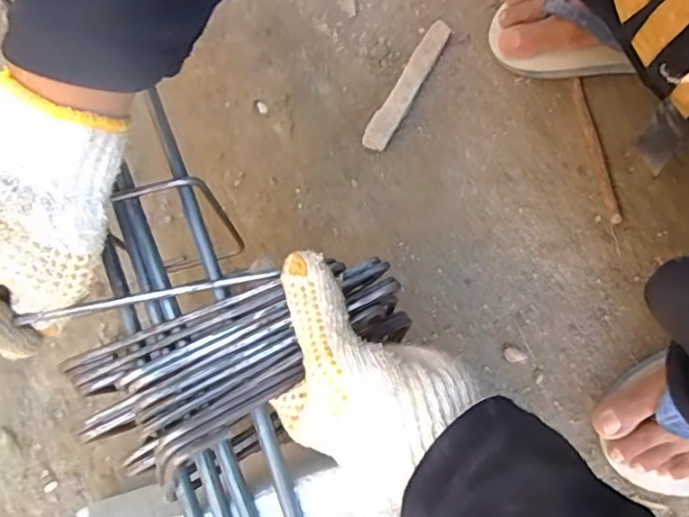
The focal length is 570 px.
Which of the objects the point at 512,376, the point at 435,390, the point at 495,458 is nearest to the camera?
the point at 495,458

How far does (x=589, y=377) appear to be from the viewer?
46.9 cm

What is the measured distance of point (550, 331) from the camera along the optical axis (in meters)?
0.477

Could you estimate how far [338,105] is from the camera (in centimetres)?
54.8

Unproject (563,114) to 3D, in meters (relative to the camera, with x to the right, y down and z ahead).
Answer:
(0.204, -0.134, 0.503)

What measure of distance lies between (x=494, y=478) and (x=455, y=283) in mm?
284

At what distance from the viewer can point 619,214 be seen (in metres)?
0.468

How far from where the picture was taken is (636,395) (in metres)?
0.429

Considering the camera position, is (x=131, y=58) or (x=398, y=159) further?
(x=398, y=159)

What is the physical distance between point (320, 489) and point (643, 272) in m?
0.334

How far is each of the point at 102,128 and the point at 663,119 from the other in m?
0.323

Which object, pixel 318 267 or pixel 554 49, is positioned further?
pixel 554 49

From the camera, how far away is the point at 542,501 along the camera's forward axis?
21.8 cm

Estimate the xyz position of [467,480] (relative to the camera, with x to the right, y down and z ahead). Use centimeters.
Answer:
(5.0, 8.7, 23.0)

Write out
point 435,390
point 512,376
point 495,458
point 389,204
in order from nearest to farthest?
1. point 495,458
2. point 435,390
3. point 512,376
4. point 389,204

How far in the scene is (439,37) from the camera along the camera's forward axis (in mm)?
529

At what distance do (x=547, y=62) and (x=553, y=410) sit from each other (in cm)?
30.4

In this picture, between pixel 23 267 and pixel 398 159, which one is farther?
pixel 398 159

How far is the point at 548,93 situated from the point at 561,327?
0.217 m

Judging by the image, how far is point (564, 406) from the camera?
0.469 meters

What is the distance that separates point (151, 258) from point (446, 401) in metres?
0.180

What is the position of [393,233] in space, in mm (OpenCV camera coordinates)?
(46, -23, 518)

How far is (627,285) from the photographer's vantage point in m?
0.471
